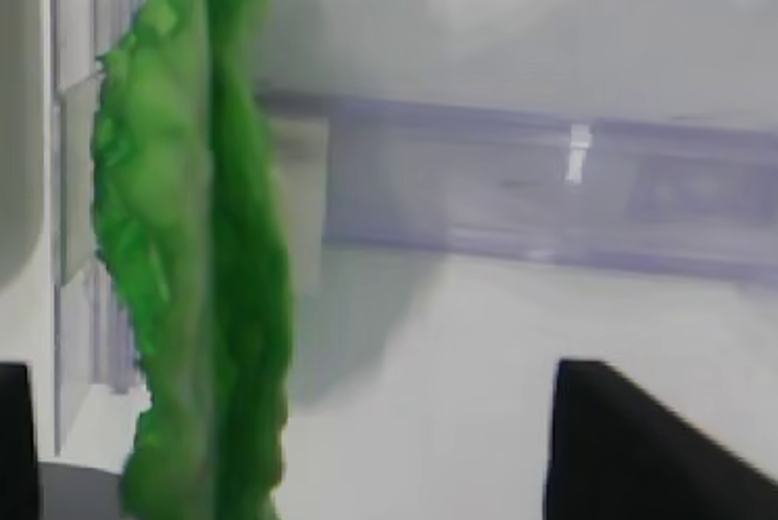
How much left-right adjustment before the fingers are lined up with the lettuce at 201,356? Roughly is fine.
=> 1 cm left
